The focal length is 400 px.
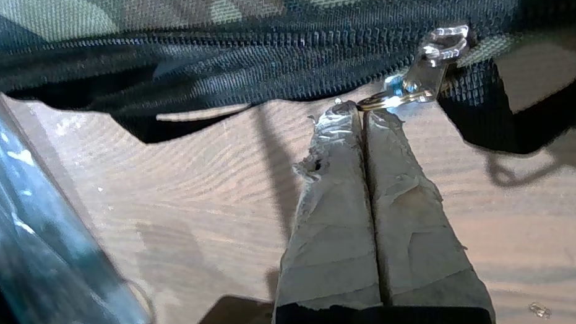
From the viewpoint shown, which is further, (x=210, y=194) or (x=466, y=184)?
(x=210, y=194)

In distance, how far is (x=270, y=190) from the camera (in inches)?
13.59

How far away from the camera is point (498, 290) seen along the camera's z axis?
28.3cm

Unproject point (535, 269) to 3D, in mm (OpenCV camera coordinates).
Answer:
(170, 74, 261)

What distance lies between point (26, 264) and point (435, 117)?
533mm

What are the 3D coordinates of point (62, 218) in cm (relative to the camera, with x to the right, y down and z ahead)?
(-28.0, 7.1, 53.0)

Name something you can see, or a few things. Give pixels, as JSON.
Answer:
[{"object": "black strap", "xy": [546, 115]}, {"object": "black zipper", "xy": [274, 49]}]

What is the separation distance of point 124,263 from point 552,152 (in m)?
0.506

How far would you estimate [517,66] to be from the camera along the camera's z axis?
203mm

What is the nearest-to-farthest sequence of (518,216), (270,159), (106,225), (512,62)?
(512,62) < (518,216) < (270,159) < (106,225)

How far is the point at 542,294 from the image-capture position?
0.268 metres

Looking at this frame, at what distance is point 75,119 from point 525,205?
427 millimetres

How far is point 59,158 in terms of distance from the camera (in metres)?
0.491

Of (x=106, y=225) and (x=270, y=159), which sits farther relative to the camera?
(x=106, y=225)

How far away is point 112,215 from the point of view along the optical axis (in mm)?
497

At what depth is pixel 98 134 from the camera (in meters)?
0.429

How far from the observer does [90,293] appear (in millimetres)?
561

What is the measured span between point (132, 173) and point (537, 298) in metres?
0.385
